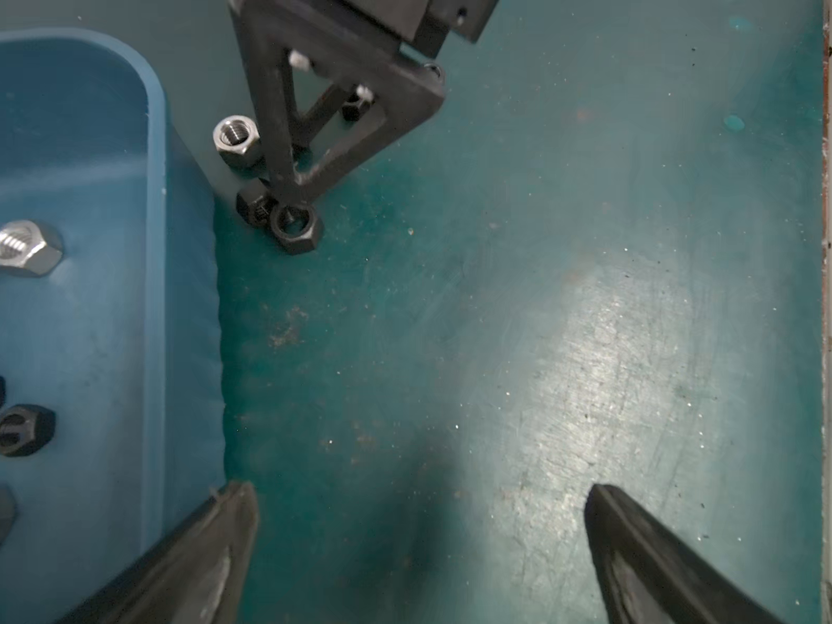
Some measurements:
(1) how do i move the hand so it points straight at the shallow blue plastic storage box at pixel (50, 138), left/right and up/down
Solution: Left by 18.3 cm; up by 7.8 cm.
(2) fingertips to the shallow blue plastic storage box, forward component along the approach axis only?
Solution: 12.7 cm.
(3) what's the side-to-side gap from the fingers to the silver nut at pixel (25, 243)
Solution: Left by 19.0 cm.
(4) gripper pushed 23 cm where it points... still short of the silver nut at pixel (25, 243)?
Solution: No.
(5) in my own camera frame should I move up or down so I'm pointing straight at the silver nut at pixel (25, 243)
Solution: Up.
